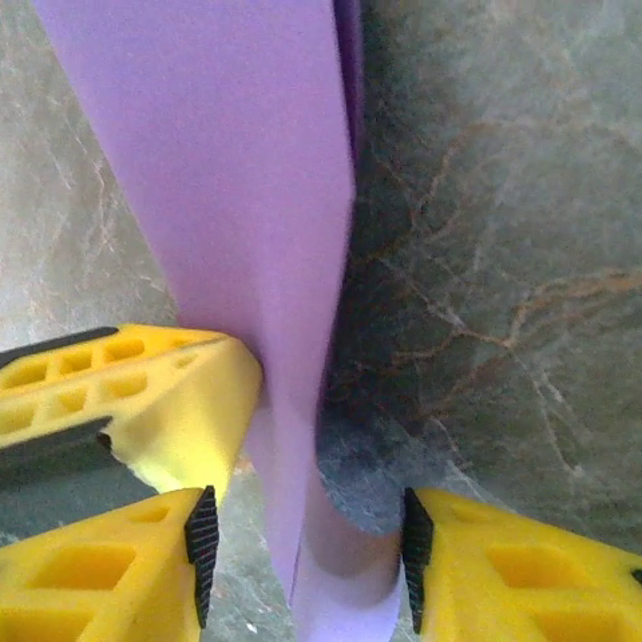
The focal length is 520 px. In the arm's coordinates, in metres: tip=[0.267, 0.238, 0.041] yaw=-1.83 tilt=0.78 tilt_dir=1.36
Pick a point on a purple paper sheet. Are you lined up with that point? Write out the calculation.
Purple paper sheet: at (213, 100)
Spot straight below the gripper: (396, 444)
Gap right in the image: about -0.051 m
Gap up in the image: about 0.063 m
Image right, in the arm's axes = (cos(yaw), sin(yaw)) = (cos(-1.83), sin(-1.83)) = (-0.256, -0.967)
Image up, in the arm's axes = (-sin(yaw), cos(yaw)) = (0.967, -0.256)
Move = gap right * image right + gap up * image up = -0.051 * (-0.256, -0.967) + 0.063 * (0.967, -0.256) = (0.074, 0.033) m
New position = tip + move = (0.267, 0.238) + (0.074, 0.033) = (0.341, 0.271) m
Distance to move = sqrt(0.074^2 + 0.033^2) = 0.081 m
Lined up (within 0.02 m)? 0.081 >= 0.02, so no
